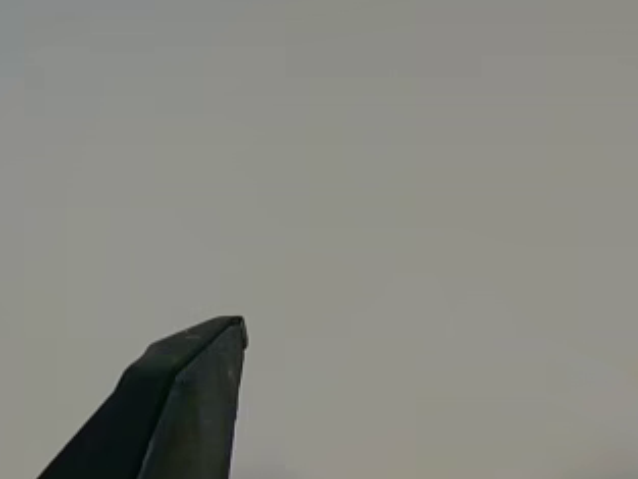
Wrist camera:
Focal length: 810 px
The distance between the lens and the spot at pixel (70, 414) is 182 mm.
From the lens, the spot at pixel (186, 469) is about 96 mm away.
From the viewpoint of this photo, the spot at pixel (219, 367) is 112 mm away.
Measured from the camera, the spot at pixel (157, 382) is 96 mm away.
